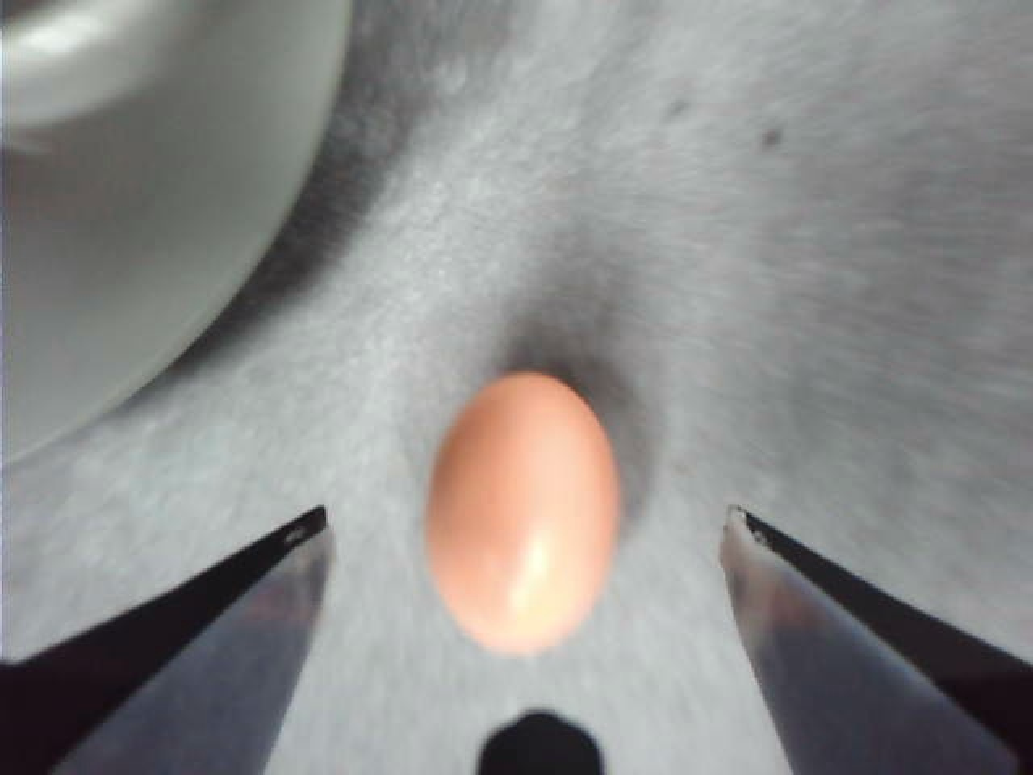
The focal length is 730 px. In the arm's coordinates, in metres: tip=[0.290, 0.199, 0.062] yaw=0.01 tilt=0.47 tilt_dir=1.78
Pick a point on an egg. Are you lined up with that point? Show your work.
Egg: at (523, 511)
Spot straight below the gripper: (536, 516)
Error right in the picture ~ -0.003 m
Error up in the picture ~ 0.001 m
Picture right, in the arm's axes = (cos(yaw), sin(yaw)) = (cos(0.01), sin(0.01)) = (1.000, 0.010)
Picture up, in the arm's axes = (-sin(yaw), cos(yaw)) = (-0.010, 1.000)
Move = error right * picture right + error up * picture up = -0.003 * (1.000, 0.010) + 0.001 * (-0.010, 1.000) = (-0.003, 0.001) m
New position = tip + move = (0.290, 0.199) + (-0.003, 0.001) = (0.287, 0.200) m
Distance to move = sqrt((-0.003)**2 + 0.001**2) = 0.003 m
Lined up (within 0.02 m)? 0.003 < 0.02, so yes
